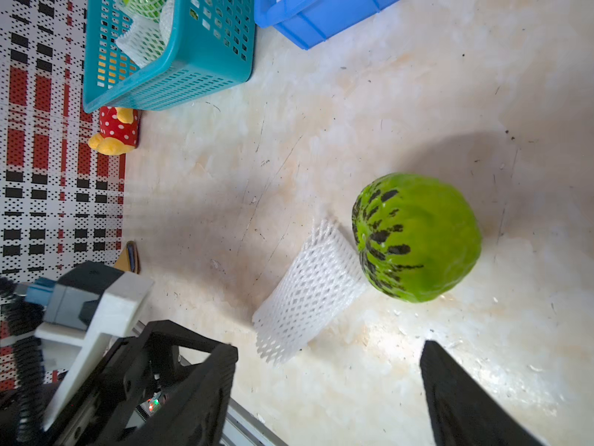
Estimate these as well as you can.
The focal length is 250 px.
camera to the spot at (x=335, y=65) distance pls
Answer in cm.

Estimated at 23.8 centimetres.

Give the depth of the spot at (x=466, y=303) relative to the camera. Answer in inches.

It's roughly 6.4 inches from the lens.

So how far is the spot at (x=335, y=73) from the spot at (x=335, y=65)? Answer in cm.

0.7 centimetres

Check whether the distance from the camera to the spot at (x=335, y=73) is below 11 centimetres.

No

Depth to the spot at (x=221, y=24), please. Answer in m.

Close to 0.271 metres.

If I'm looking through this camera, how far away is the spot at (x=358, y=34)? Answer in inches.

The camera is 8.7 inches from the spot at (x=358, y=34).

